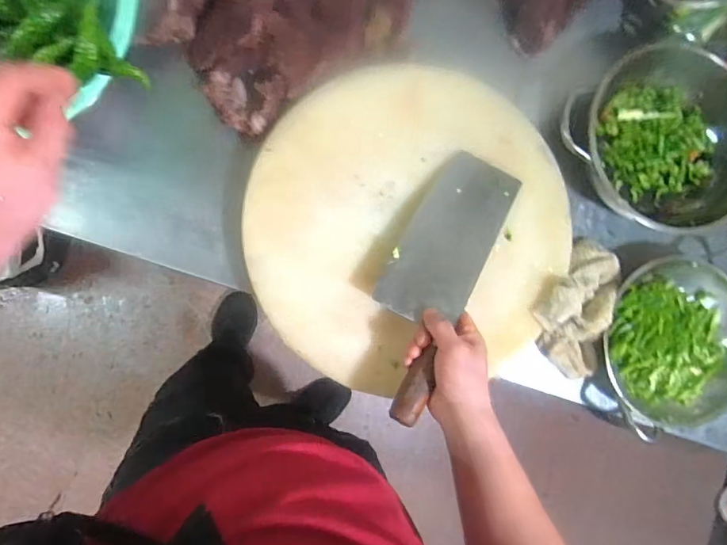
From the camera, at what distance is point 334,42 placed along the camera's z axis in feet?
1.884

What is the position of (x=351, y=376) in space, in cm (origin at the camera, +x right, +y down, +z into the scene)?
(-1.5, 12.8, 57.0)

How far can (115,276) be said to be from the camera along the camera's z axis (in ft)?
4.236

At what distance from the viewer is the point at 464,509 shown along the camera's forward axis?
0.466 m

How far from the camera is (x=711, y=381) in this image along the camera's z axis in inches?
26.76

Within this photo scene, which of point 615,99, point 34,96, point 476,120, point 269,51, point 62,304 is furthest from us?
point 62,304

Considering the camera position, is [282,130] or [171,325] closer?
[282,130]

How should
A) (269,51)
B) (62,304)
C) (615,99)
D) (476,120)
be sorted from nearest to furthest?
(269,51) < (476,120) < (615,99) < (62,304)

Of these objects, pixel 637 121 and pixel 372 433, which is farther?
pixel 372 433

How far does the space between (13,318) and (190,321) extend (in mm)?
473

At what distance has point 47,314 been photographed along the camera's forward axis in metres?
1.259

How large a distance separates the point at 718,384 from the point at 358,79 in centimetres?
65.1

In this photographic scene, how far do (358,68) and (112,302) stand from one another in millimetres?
1057

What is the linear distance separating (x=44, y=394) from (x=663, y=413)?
144.7 centimetres

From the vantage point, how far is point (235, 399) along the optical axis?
2.765 feet

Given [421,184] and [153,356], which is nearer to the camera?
[421,184]

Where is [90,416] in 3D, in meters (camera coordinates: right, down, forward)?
(-0.773, 0.407, 1.285)

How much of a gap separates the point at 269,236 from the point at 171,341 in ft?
3.033

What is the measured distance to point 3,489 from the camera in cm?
123.6

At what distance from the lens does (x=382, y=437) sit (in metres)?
1.355

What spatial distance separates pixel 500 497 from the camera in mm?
453

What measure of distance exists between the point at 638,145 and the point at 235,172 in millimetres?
565

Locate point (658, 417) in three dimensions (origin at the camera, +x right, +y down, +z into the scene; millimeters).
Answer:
(416, 206, 675)
